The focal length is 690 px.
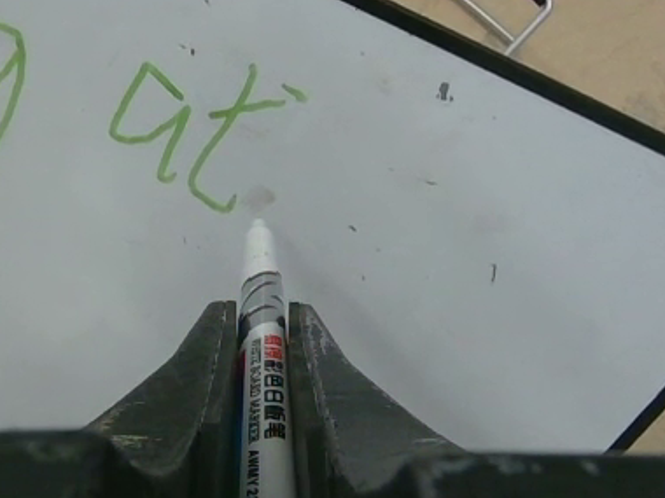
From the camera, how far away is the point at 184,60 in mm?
183

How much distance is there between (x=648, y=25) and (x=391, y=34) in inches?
14.82

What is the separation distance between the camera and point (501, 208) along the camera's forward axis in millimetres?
194

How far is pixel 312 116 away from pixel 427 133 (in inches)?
1.24

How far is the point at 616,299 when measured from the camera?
0.663 feet

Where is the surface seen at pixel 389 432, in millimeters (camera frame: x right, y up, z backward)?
(7, -22, -82)

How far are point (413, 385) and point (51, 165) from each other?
12.8 cm

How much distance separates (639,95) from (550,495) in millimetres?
482

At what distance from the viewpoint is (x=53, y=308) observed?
0.212m

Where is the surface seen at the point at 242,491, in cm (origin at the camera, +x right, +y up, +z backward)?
(-1.2, -3.2, -9.1)

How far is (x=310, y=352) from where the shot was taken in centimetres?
11.3

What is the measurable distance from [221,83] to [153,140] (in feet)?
0.087

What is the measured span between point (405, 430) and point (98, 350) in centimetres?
15.7

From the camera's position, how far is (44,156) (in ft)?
0.644

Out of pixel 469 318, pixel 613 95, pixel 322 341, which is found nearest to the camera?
pixel 322 341

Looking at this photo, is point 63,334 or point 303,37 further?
point 63,334

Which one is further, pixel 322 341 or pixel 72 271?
pixel 72 271

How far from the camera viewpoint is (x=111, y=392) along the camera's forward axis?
22.1 centimetres

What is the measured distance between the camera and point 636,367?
8.23 inches

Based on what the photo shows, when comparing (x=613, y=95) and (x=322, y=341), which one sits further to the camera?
(x=613, y=95)

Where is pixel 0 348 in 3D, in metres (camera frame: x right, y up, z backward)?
(-0.109, -0.033, -0.217)

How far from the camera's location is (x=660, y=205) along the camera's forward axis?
192 mm

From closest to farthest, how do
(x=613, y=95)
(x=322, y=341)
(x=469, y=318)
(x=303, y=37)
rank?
(x=322, y=341) → (x=303, y=37) → (x=469, y=318) → (x=613, y=95)
